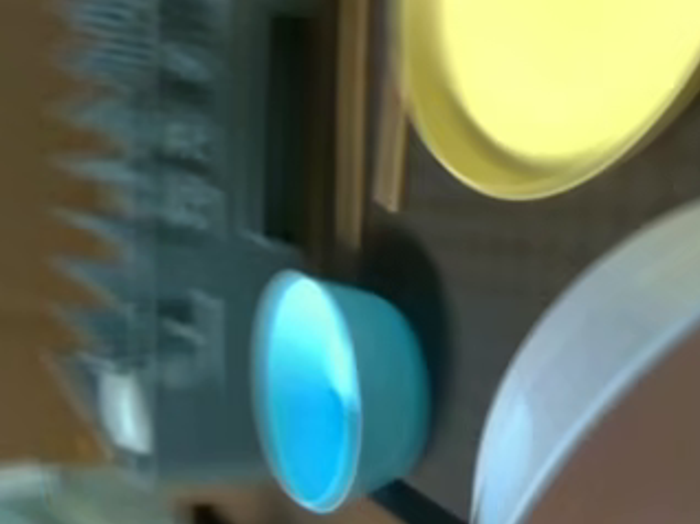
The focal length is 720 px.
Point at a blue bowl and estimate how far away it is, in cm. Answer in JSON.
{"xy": [326, 423], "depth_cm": 40.4}
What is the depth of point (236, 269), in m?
0.465
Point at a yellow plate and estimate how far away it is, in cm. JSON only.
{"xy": [562, 38], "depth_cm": 26.5}
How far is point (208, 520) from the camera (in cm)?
67.8
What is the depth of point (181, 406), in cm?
46.1
